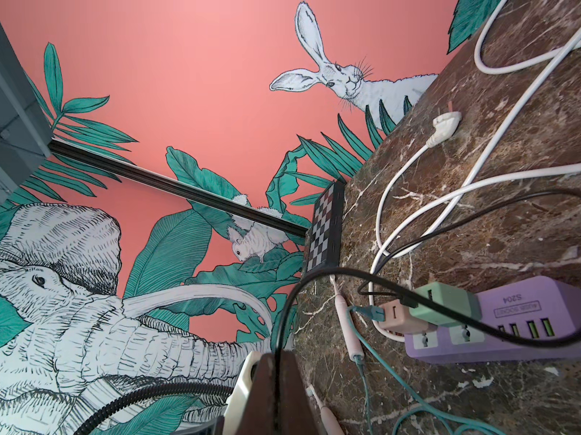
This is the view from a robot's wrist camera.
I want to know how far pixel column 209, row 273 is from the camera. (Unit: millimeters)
About 778 millimeters.
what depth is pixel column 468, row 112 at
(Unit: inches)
About 14.9 inches.
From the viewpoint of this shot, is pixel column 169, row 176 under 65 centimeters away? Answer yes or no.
No.
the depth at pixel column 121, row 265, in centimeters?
About 68.5 centimeters.
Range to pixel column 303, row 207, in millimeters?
About 878 millimeters.
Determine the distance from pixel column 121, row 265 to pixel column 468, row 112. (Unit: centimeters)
About 86.4 centimeters.
